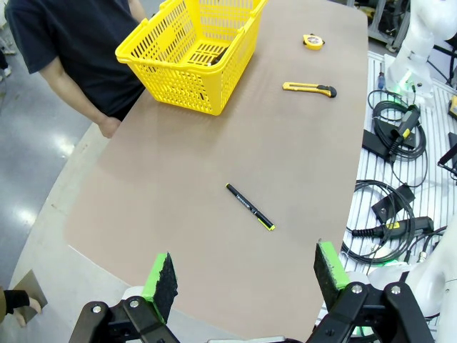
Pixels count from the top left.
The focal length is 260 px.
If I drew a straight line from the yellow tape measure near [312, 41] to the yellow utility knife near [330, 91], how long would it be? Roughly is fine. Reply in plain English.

Between the yellow tape measure near [312, 41] and the yellow utility knife near [330, 91], the distance is 21 cm.

